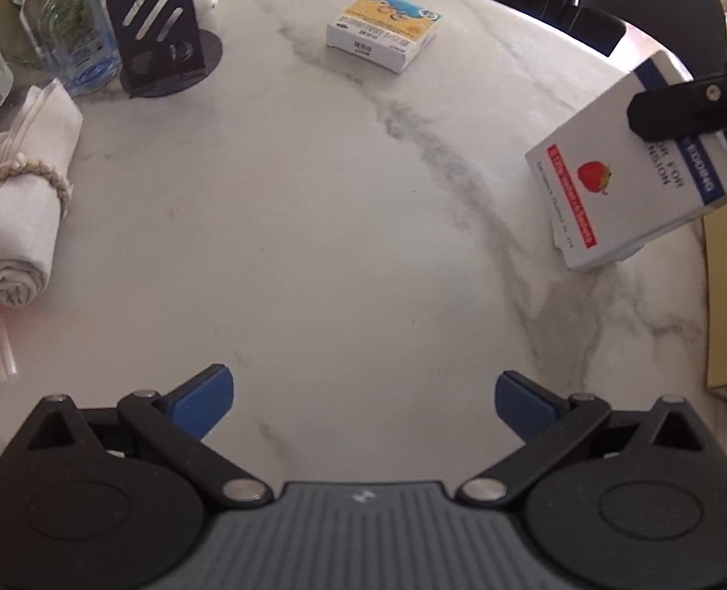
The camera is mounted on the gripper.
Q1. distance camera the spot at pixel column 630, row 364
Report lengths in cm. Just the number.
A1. 22.4

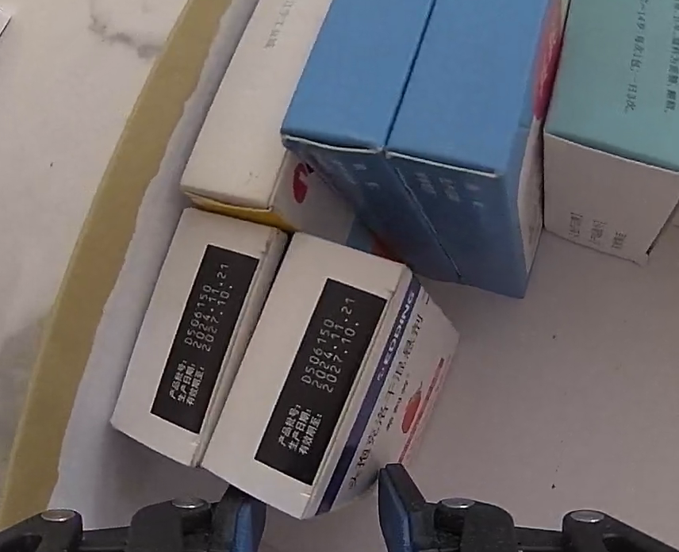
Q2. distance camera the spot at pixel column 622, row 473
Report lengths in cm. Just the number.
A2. 17.0

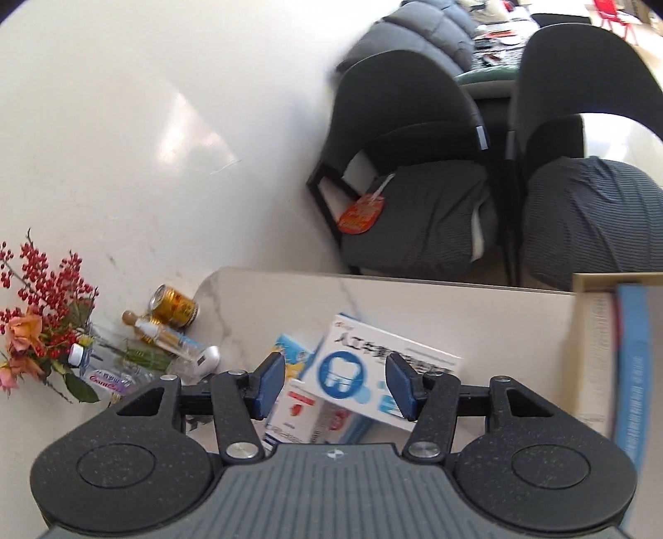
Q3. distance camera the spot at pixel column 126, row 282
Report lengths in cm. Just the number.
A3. 51.8

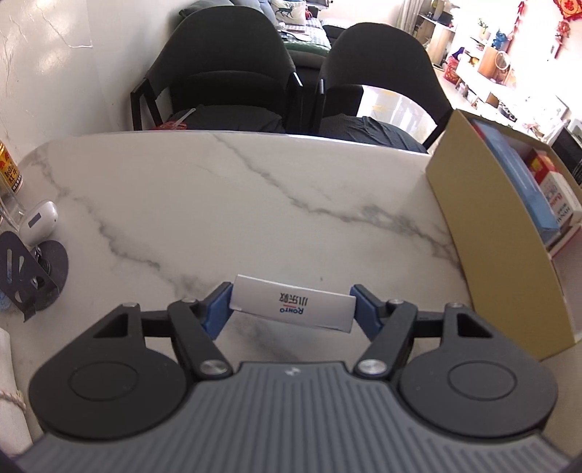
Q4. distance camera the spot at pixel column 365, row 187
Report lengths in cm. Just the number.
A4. 32.3

